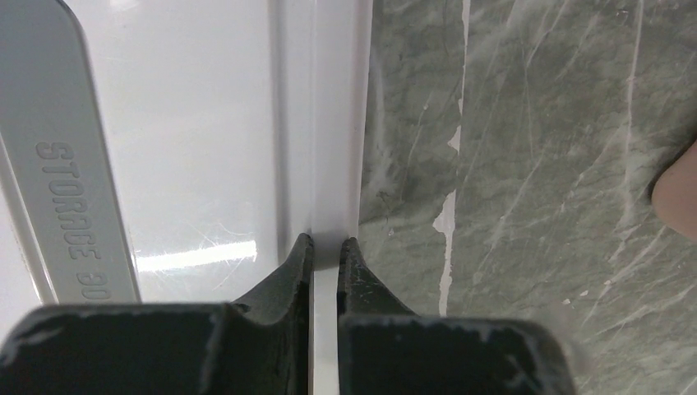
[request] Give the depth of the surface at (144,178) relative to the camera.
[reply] 14.2 cm.
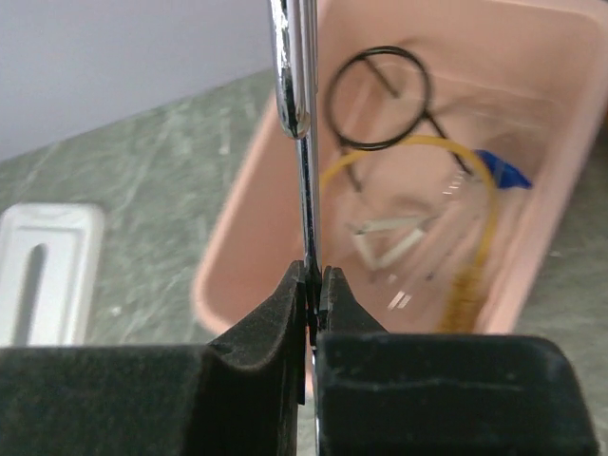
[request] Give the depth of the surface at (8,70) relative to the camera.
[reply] 50.3 cm.
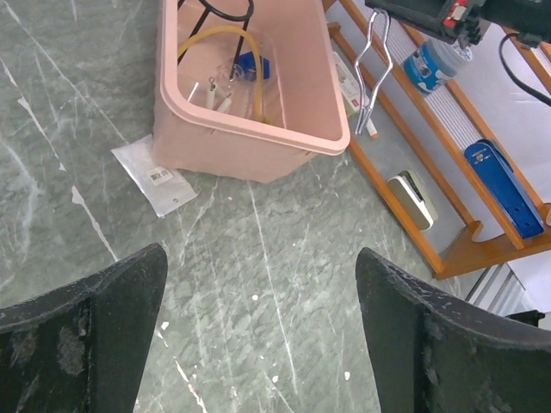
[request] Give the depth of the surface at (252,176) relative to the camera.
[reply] 48.9 cm.
